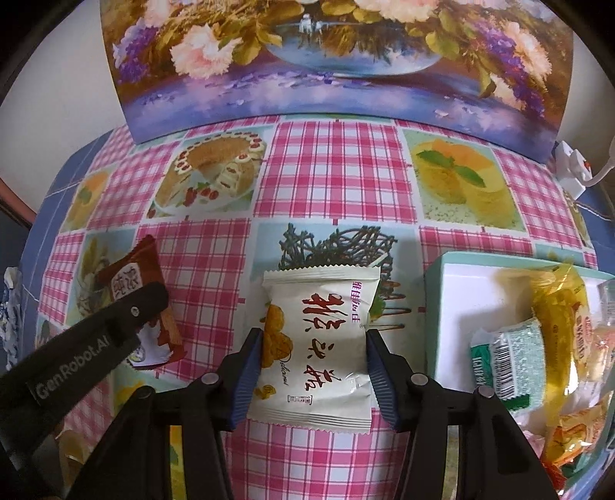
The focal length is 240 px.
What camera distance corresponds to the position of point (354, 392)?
102 mm

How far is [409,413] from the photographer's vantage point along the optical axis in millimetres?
63

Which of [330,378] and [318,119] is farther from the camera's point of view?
[318,119]

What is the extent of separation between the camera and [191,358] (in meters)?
0.140

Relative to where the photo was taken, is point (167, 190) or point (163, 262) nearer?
point (163, 262)

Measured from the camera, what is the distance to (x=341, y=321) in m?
0.111

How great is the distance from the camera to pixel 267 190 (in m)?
0.180

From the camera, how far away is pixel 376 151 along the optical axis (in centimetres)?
18.8

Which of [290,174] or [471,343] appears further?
[290,174]

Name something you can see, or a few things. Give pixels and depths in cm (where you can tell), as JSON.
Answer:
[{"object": "floral painting", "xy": [346, 57]}, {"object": "white power strip", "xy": [572, 165]}, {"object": "worktop", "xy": [330, 180], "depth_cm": 17.8}]

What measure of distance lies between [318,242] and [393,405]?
116mm

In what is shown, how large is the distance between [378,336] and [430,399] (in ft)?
0.150

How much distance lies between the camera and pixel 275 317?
0.113 meters

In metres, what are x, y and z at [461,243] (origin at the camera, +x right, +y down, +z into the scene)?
(0.114, -0.021, 0.152)

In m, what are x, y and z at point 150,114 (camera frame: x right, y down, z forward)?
(-0.214, -0.208, 0.205)

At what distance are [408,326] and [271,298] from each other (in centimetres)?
8.6

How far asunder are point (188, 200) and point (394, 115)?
224mm

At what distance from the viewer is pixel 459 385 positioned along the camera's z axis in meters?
0.117
